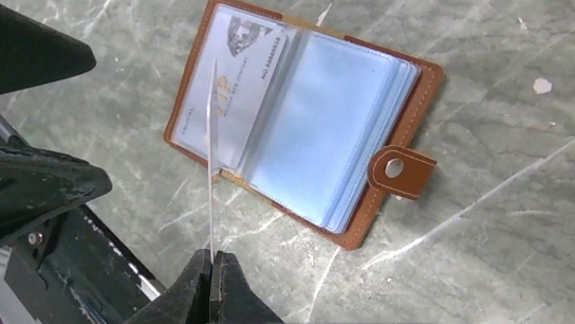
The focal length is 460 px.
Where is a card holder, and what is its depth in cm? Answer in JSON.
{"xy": [323, 100], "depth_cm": 24.8}
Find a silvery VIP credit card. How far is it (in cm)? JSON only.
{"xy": [246, 38], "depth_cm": 27.8}
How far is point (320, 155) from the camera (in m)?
0.249
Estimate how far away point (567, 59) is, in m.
0.197
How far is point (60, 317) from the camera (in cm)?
40.1
